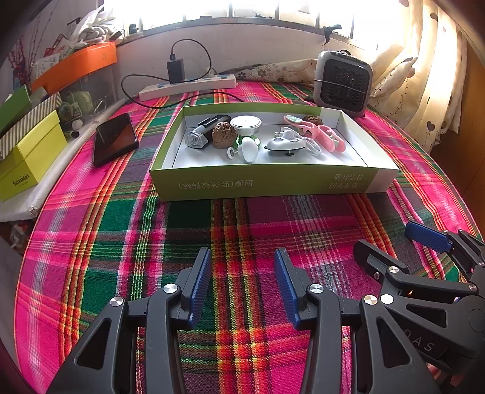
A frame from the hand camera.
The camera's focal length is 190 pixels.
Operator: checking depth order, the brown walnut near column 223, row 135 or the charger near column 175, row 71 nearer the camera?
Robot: The brown walnut, I think.
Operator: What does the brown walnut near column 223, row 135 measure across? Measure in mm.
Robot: Just about 29 mm.
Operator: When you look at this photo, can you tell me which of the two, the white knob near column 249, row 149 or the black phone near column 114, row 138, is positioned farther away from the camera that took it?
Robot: The farther one is the black phone.
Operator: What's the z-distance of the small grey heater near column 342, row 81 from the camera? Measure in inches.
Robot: Around 10.3 in.
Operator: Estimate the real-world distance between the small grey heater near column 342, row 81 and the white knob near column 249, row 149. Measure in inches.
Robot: It comes to 10.9 in.
